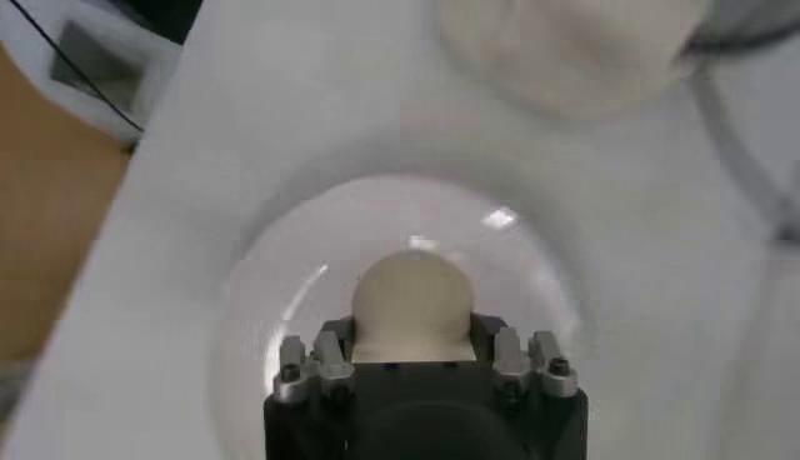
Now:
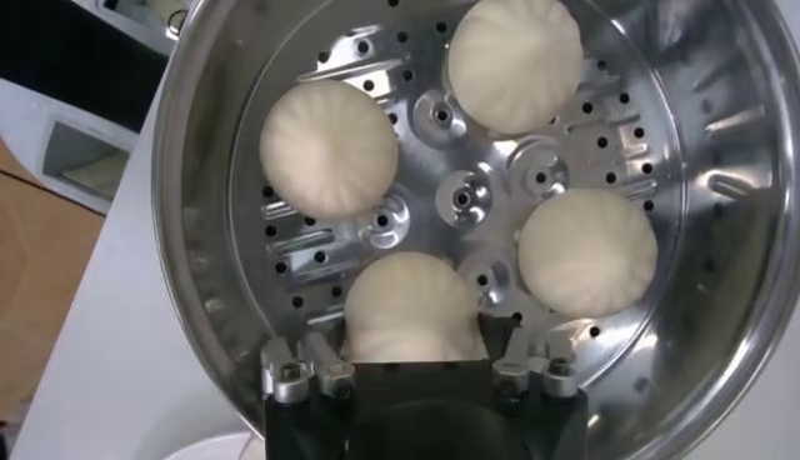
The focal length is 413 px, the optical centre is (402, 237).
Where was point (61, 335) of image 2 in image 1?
[165, 91]
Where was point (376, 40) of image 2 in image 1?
out of view
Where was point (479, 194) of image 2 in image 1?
out of view
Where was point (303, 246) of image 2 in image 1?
out of view
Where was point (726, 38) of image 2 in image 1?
out of view
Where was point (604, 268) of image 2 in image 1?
out of view
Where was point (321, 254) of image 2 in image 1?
out of view
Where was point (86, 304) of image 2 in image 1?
[194, 57]
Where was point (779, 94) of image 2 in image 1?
out of view
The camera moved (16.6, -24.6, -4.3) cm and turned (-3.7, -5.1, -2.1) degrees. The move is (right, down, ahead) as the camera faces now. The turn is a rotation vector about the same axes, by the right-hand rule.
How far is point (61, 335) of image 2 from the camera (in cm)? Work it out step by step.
Same point in image 1: (165, 91)
Lens distortion: small
Corrected for the turn = (165, 91) rotated by (3.7, 5.1, 2.1) degrees = (212, 60)
Disparity in y = 60 - 335 = -275 px
Pixels from centre = 60 - 237 = -177 px
Depth = (focal length * move down - pixels from centre * move ahead) / disparity = (413 * (-24.6) - (-177) * (-4.3)) / (-275) = (-10159.8 - 761.1) / (-275) = -10920.9 / (-275) = 39.7 cm
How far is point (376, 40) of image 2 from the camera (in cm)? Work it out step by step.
Same point in image 1: out of view, so can't triangulate
Estimated depth: about 24.3 cm
